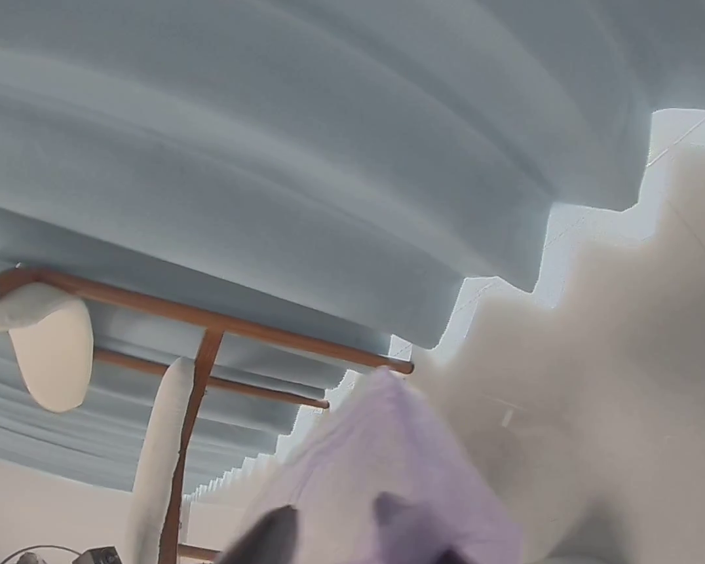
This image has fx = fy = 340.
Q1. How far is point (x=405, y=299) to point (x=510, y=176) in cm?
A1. distance from point (x=405, y=299) to point (x=510, y=176) is roughly 24.3 cm

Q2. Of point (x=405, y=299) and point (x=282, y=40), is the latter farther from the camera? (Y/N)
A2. N

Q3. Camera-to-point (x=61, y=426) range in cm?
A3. The estimated depth of point (x=61, y=426) from the camera is 90.4 cm.

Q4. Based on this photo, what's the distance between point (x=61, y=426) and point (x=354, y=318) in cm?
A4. A string stretched from point (x=61, y=426) to point (x=354, y=318) would measure 119.8 cm.

